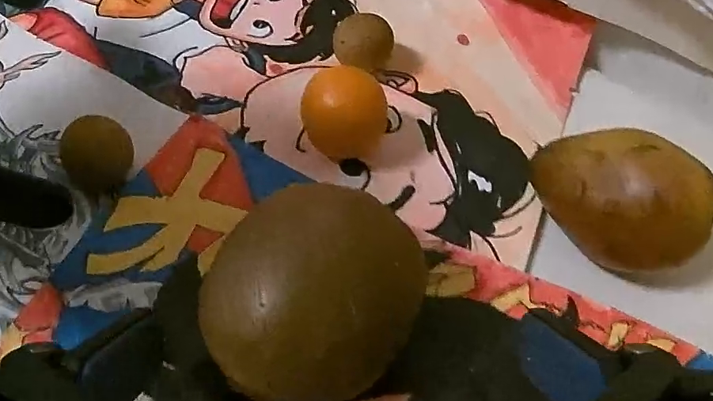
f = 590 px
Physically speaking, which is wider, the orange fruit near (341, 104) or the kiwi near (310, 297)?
The kiwi.
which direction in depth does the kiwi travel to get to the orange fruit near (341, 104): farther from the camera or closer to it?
Farther.
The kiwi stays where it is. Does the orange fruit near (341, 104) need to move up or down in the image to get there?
Down.
